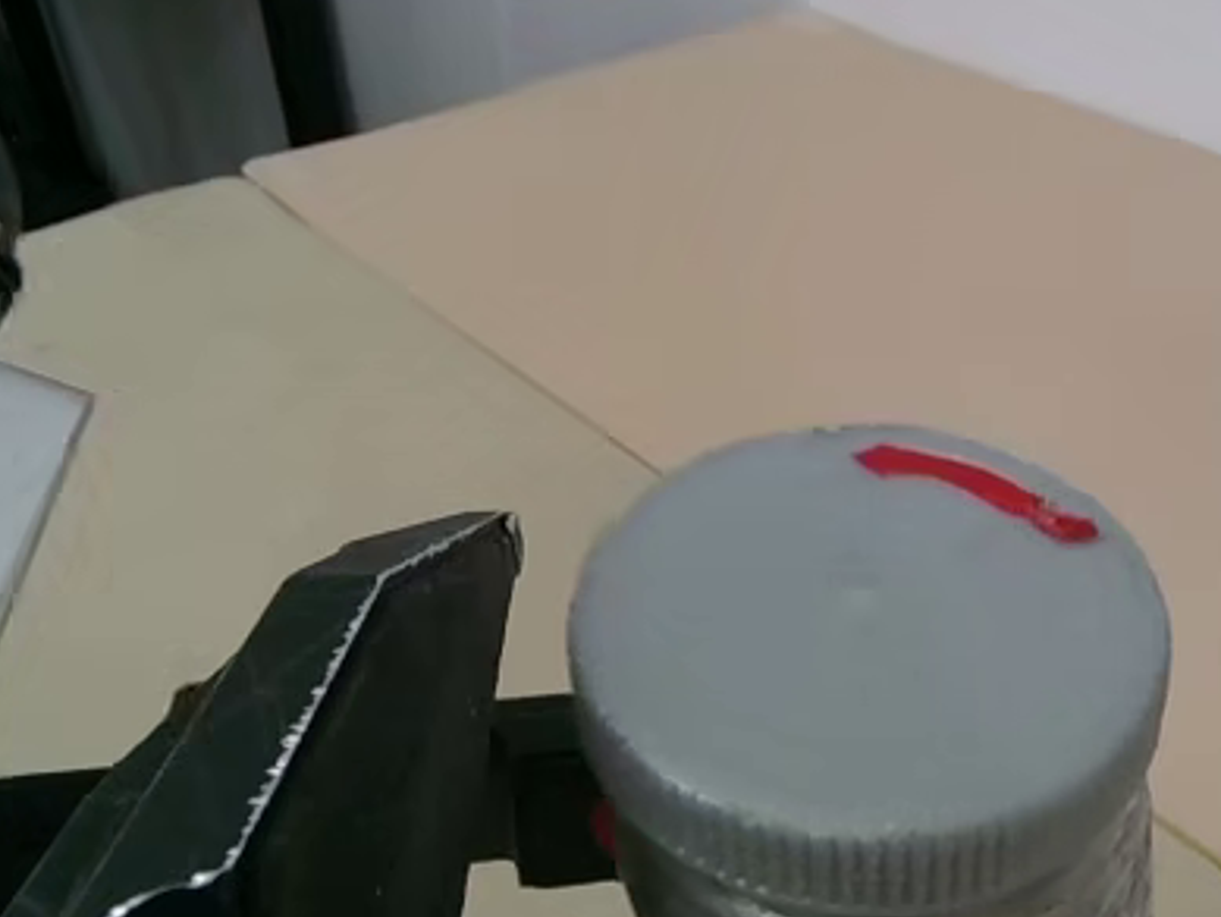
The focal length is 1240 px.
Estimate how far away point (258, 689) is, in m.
0.07
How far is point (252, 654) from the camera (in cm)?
6.8
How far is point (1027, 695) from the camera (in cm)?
8.4
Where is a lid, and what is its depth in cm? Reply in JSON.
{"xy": [871, 645], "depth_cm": 8.6}
